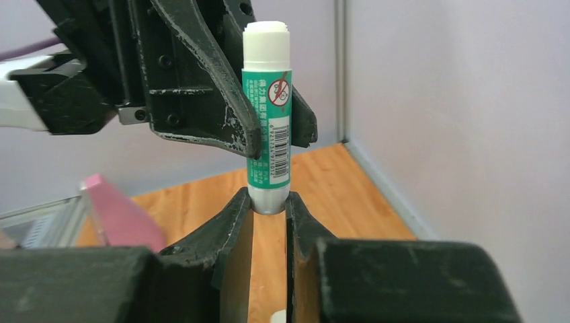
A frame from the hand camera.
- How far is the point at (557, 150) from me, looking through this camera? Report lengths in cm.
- Around 30.2 cm
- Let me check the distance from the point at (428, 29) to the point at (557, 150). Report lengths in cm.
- Around 24.7 cm
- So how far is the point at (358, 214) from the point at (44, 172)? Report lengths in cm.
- Around 79.3 cm
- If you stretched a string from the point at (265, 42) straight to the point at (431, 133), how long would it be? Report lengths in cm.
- Around 47.1 cm
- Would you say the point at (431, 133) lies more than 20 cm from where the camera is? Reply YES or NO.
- YES
